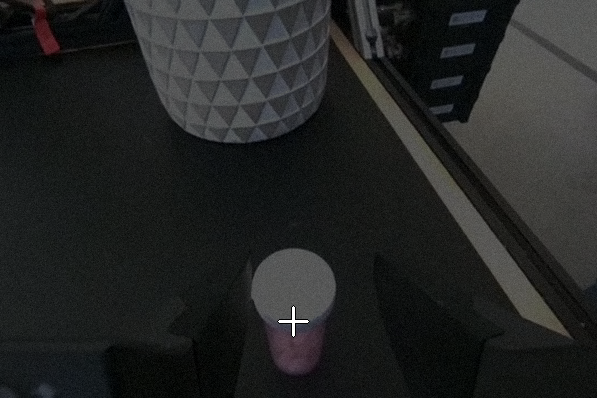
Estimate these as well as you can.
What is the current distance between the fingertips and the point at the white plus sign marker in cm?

1.8

